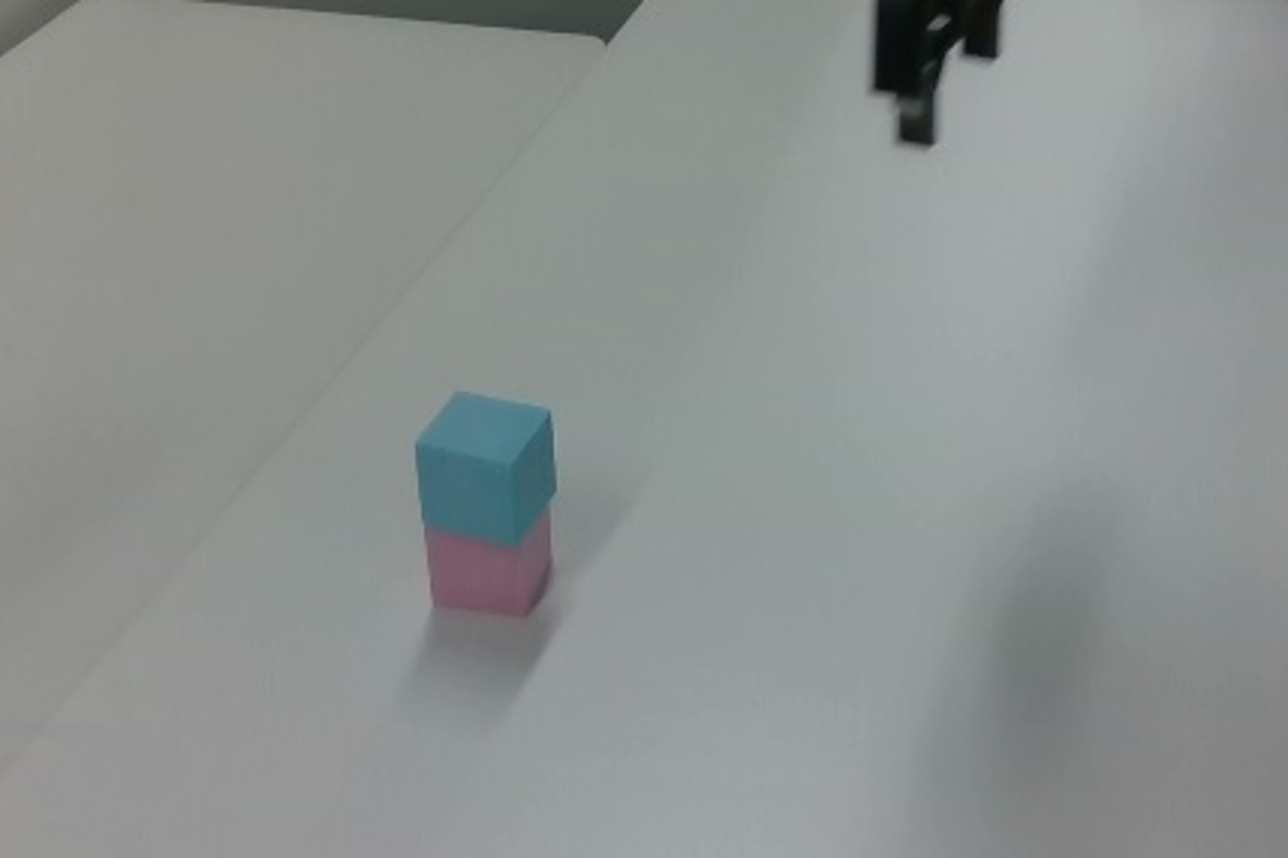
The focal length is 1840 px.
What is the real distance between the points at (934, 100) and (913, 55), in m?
0.047
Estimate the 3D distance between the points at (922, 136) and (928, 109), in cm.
1.5
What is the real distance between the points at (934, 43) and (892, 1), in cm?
4.5
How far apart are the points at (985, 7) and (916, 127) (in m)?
0.101
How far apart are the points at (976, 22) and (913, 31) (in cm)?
13.0
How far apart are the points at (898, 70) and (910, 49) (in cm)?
2.7
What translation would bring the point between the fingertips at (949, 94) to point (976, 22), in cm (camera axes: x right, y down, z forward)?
1.8, -4.3, 1.1
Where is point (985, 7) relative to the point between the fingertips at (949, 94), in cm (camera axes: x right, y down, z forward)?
2.1, -4.9, 0.2
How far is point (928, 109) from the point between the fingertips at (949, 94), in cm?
5.5
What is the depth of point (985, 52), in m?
1.052
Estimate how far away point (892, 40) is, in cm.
93.8
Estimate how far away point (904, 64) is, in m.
0.972
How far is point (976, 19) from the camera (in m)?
1.040
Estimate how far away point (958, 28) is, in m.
0.959
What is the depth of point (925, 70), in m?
0.947
